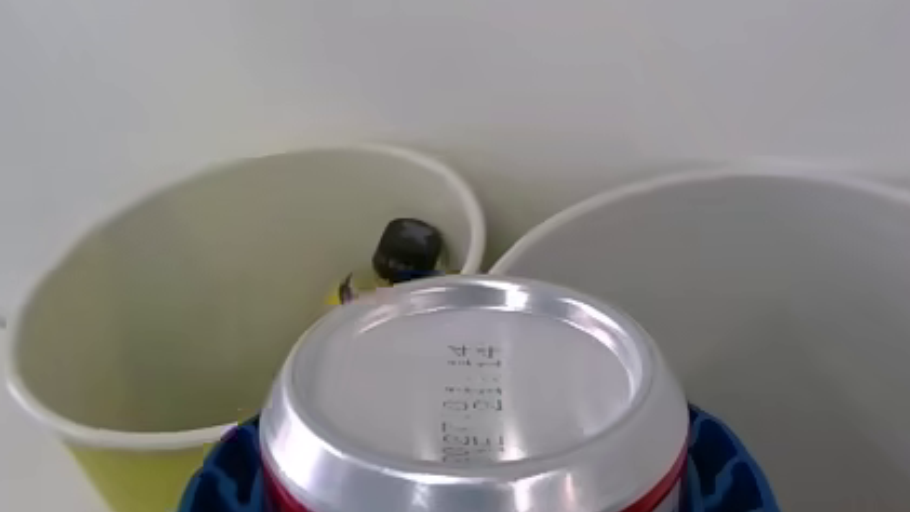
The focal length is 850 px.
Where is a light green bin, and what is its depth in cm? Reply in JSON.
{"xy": [132, 348], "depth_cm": 40.9}
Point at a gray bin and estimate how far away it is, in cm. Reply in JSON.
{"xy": [870, 348], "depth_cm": 35.5}
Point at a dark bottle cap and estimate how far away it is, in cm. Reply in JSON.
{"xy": [407, 249], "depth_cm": 39.8}
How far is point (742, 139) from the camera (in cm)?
36.7
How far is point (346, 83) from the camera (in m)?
0.436
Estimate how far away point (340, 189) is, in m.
0.441
